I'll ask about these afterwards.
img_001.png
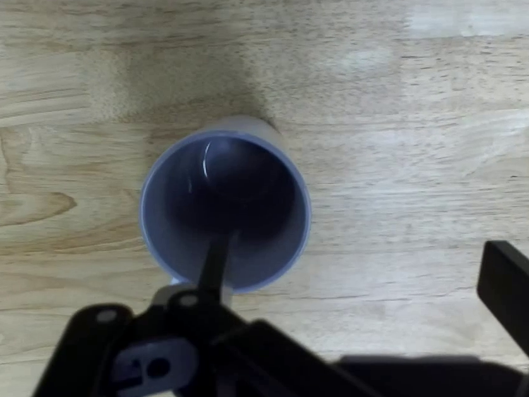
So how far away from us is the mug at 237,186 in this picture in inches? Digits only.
13.8
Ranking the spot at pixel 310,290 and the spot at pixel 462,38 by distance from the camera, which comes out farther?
spot at pixel 310,290
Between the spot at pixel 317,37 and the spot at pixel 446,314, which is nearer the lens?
spot at pixel 317,37
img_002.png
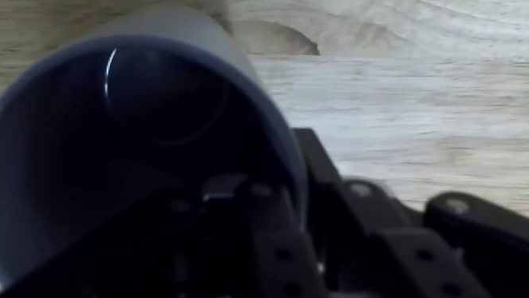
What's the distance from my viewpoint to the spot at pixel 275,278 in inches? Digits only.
3.8
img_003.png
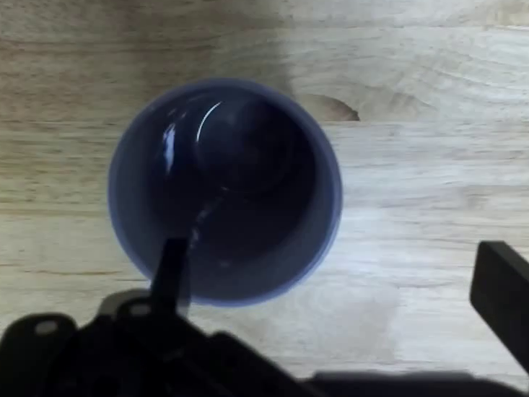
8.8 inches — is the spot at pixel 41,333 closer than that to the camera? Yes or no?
yes
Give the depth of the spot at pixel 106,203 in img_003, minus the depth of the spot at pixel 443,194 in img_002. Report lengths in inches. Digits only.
7.4
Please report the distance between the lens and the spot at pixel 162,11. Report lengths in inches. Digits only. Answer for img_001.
12.6
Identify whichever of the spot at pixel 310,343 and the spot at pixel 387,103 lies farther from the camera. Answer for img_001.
spot at pixel 310,343
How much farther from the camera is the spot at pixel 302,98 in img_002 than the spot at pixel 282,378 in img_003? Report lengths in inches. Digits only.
7.7
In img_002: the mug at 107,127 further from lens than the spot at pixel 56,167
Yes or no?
yes
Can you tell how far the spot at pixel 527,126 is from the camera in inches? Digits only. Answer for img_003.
12.0
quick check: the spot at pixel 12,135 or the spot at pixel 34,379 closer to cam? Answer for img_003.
spot at pixel 34,379
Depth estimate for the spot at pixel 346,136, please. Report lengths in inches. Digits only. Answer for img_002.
11.5
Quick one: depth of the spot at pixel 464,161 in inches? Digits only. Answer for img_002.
11.9
